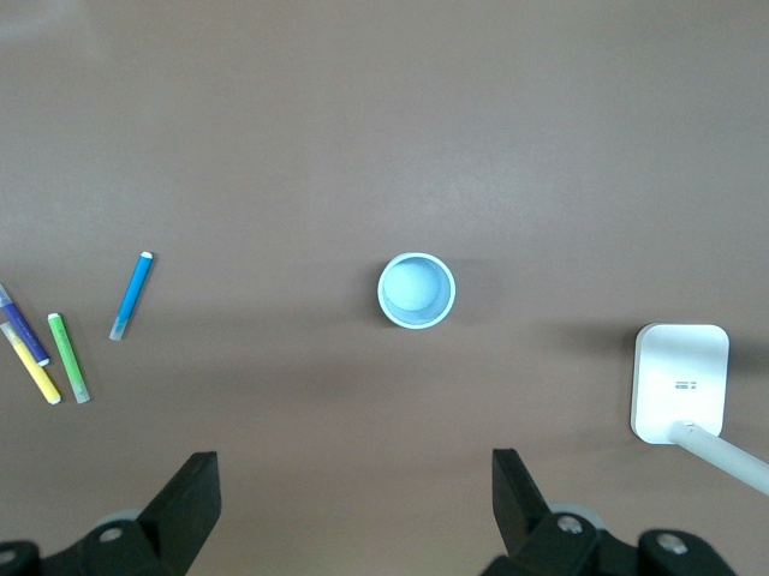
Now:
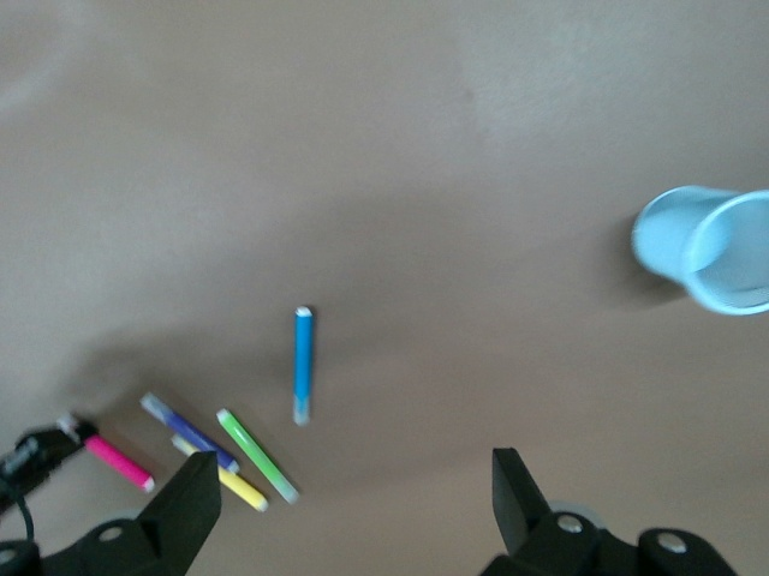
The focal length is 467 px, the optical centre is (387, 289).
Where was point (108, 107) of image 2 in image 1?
[60, 66]
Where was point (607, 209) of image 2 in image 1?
[370, 251]
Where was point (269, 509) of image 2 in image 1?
[60, 405]
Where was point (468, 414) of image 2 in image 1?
[241, 370]
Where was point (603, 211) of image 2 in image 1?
[367, 252]
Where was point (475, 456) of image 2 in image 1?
[237, 405]
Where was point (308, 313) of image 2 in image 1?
[150, 257]
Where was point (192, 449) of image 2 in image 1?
[16, 338]
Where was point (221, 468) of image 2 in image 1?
[33, 361]
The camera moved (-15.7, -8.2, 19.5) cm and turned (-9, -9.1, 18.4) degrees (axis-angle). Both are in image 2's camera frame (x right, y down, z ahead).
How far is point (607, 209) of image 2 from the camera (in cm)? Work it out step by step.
In image 1: (370, 251)
Lens distortion: small
With the camera's turn undone = (370, 251) rotated by (9, 9.1, -18.4) degrees = (420, 172)
Disparity in x = 420 - 607 = -187 px
Pixels from centre = 420 - 387 = 33 px
Depth = (focal length * move right - pixels from centre * move ahead) / disparity = (467 * (-15.7) - 33 * 19.5) / (-187) = (-7331.9 - 643.5) / (-187) = -7975.4 / (-187) = 42.6 cm
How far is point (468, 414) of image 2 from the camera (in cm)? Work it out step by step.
In image 1: (241, 370)
Lens distortion: small
With the camera's turn undone = (241, 370) rotated by (9, 9.1, -18.4) degrees = (340, 324)
Disparity in x = 340 - 468 = -128 px
Pixels from centre = 340 - 387 = -47 px
Depth = (focal length * move right - pixels from centre * move ahead) / disparity = (467 * (-15.7) - (-47) * 19.5) / (-128) = (-7331.9 - (-916.5)) / (-128) = -6415.4 / (-128) = 50.1 cm
